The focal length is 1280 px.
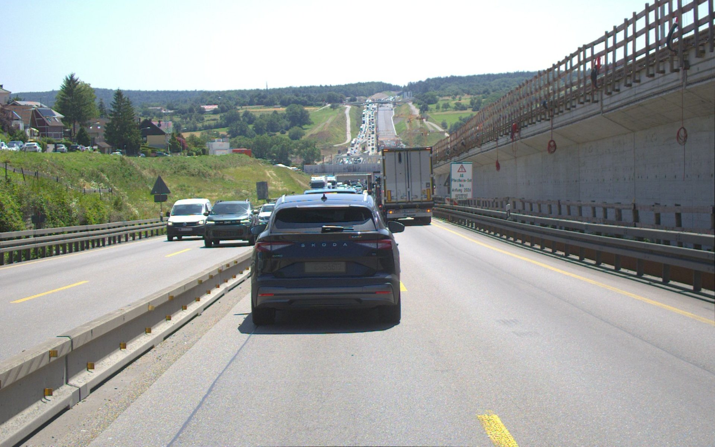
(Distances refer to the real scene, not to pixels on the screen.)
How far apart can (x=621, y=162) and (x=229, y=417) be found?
117ft

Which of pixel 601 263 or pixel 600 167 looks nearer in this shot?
pixel 601 263

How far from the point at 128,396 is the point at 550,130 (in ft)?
145

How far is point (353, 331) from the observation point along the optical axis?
587 inches

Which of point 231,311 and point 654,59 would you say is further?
point 654,59

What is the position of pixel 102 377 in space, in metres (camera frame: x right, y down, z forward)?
(-2.06, 1.28, 10.42)

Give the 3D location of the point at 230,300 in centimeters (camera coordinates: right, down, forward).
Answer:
(-199, 128, 2036)

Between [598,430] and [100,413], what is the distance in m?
3.55

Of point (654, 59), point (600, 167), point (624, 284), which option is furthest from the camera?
point (600, 167)

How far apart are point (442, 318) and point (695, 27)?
1515cm

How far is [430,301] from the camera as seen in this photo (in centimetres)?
1917

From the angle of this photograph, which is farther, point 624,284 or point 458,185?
point 458,185

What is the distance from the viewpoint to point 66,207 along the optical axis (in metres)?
49.9

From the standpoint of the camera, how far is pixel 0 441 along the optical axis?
7.51 m

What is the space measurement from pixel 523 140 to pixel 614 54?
79.6 feet

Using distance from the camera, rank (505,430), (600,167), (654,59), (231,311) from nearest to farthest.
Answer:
(505,430)
(231,311)
(654,59)
(600,167)

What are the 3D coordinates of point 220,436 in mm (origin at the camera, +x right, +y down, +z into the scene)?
(-882, 1420, 8375)

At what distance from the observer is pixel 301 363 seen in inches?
478

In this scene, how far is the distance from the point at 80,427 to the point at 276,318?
19.6ft

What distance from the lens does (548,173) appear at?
61311 millimetres

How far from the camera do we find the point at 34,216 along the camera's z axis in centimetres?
4498

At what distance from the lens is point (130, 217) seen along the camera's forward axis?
63.7 m

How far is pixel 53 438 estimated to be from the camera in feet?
27.5
